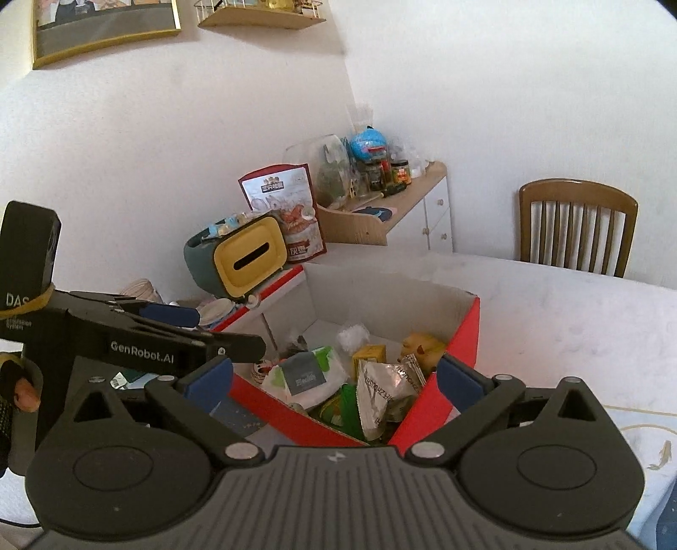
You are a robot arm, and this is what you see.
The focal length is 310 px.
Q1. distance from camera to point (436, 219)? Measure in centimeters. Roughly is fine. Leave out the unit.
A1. 107

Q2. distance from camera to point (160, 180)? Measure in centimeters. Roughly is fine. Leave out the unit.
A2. 63

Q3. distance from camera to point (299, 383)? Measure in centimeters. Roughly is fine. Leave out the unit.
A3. 37

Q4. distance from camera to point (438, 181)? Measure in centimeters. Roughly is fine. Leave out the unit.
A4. 107

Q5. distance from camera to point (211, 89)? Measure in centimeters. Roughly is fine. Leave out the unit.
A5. 67

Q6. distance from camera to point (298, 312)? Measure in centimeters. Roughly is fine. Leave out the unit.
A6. 50

